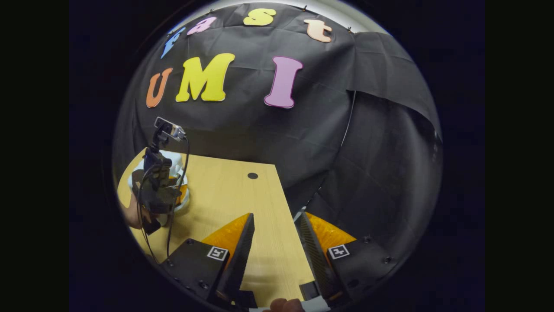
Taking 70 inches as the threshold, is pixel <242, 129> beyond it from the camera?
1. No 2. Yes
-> 1
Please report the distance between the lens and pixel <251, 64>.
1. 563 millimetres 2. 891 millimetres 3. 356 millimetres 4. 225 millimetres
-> 1
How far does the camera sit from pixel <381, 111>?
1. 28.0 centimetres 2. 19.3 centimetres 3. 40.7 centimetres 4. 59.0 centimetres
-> 4
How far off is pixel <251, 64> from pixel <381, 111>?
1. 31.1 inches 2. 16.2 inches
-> 1
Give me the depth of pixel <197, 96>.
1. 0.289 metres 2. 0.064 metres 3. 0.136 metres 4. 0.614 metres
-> 4
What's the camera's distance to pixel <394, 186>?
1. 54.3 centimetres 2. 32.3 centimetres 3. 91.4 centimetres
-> 1
